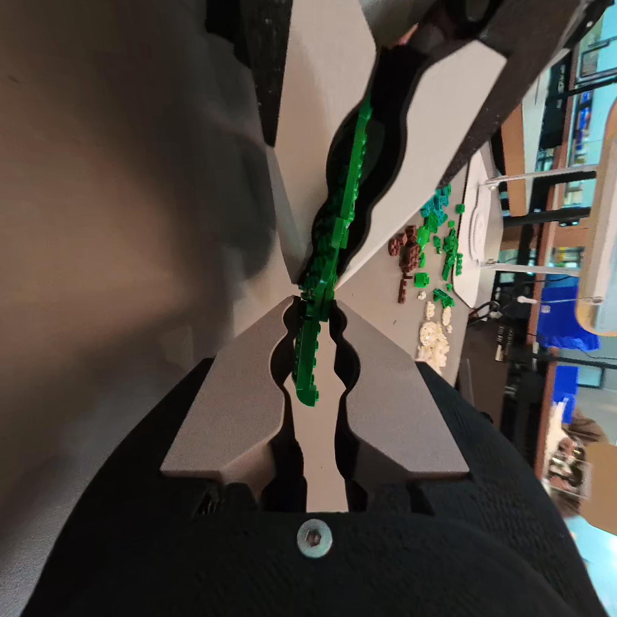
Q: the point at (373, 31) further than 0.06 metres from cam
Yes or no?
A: Yes.
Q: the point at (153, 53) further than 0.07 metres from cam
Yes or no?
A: Yes.
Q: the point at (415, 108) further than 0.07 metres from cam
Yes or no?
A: Yes.
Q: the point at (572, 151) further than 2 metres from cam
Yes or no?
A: Yes.
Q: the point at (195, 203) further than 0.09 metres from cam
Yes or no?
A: Yes.
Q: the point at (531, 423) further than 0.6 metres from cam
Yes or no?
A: Yes.
